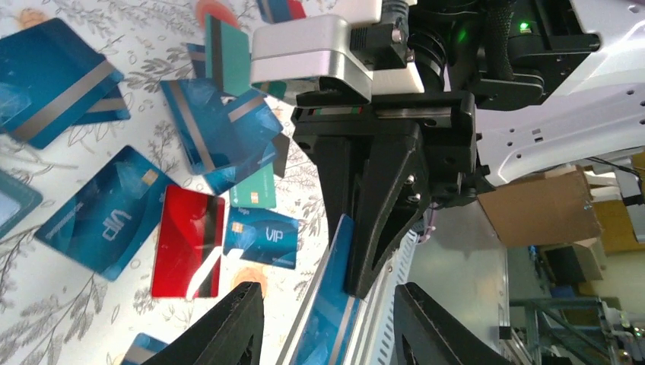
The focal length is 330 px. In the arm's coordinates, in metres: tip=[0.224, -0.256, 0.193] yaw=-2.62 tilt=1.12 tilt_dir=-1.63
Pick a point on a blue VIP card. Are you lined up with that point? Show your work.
Blue VIP card: at (97, 230)
Spot straight below the gripper: (115, 315)
Offset right in the picture ≈ -0.023 m
Offset up in the picture ≈ 0.052 m
Picture right, in the arm's axes = (cos(yaw), sin(yaw)) = (cos(-2.62), sin(-2.62)) = (-0.867, -0.498)
Picture up, in the arm's axes = (-sin(yaw), cos(yaw)) = (0.498, -0.867)
Move = offset right × picture right + offset up × picture up = -0.023 × (-0.867, -0.498) + 0.052 × (0.498, -0.867) = (0.046, -0.034) m
Target = tip + move = (0.224, -0.256) + (0.046, -0.034) = (0.270, -0.290) m
Length of the move = √(0.046² + (-0.034)²) = 0.057 m
Lined up (within 0.02 m)? 0.057 ≥ 0.02, so no
